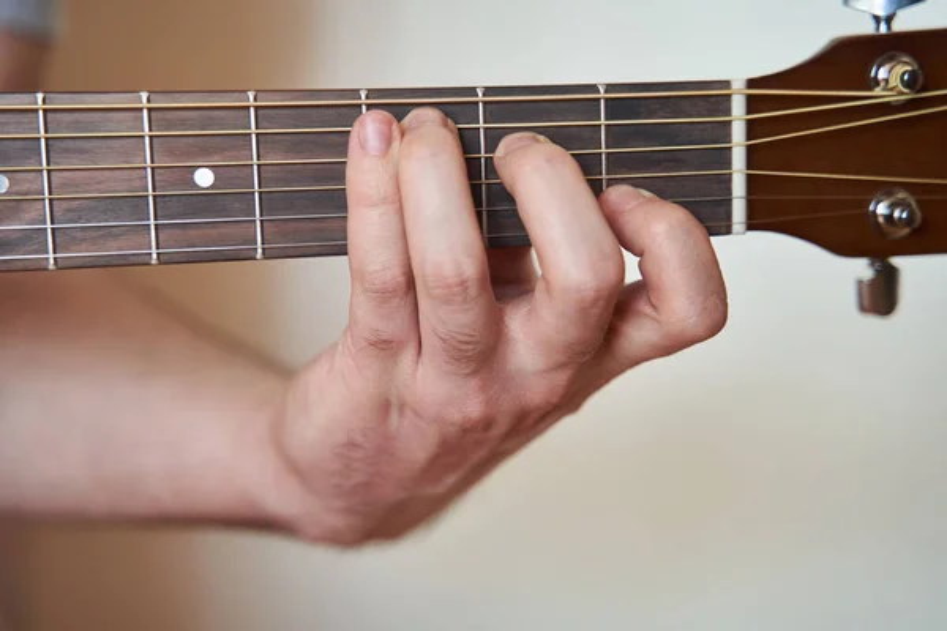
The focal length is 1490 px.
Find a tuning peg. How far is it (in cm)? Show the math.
Pixel: (879, 289)
Opposite edges: (873, 314), (886, 261)
Size in the image = √((886 - 873)² + (314 - 261)²) = 55 px
Actual size ≈ 1.6 cm
Depth = focal length · actual size / size in the image = 1490 · 1.6 / 55 = 43.3 cm
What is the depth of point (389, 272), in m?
0.381
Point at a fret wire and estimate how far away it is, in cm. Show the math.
Pixel: (46, 182)
Opposite edges: (40, 93), (51, 268)
Size in the image = √((51 - 40)² + (268 - 93)²) = 175 px
Actual size ≈ 4.6 cm
Depth = focal length · actual size / size in the image = 1490 · 4.6 / 175 = 39.2 cm
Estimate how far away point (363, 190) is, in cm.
37.5
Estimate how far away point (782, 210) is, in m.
0.413
